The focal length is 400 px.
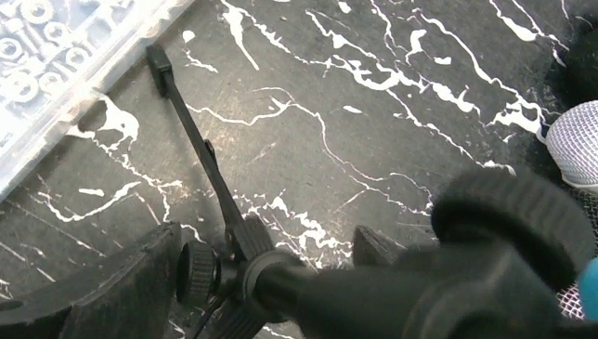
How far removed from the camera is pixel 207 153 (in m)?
0.193

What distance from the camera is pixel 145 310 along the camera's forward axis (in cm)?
10.2

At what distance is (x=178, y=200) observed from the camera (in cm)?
19.2

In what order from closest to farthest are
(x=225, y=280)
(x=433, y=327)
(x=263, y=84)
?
(x=433, y=327)
(x=225, y=280)
(x=263, y=84)

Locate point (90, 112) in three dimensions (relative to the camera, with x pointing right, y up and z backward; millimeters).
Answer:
(-99, 27, -185)

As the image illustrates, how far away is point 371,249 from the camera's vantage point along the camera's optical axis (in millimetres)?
120

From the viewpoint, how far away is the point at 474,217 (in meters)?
0.076

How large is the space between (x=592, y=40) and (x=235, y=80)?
216 mm

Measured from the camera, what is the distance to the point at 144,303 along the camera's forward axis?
0.335 feet

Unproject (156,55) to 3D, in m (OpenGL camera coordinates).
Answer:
(-0.070, 0.056, -0.193)

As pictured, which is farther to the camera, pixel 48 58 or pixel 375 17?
pixel 375 17

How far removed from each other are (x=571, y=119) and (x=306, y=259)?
0.173 meters

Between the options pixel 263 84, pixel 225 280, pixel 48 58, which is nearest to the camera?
pixel 225 280

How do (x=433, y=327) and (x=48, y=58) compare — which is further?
(x=48, y=58)

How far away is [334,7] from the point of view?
0.760 ft

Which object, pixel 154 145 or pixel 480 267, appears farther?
pixel 154 145

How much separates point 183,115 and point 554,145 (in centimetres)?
21.1

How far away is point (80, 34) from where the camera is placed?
0.179 meters

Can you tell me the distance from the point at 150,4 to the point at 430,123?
0.164 metres

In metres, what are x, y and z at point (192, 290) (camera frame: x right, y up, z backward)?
(-0.040, -0.045, -0.145)

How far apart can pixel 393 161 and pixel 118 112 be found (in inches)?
5.81

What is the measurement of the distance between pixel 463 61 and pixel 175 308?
218mm

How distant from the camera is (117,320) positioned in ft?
0.276
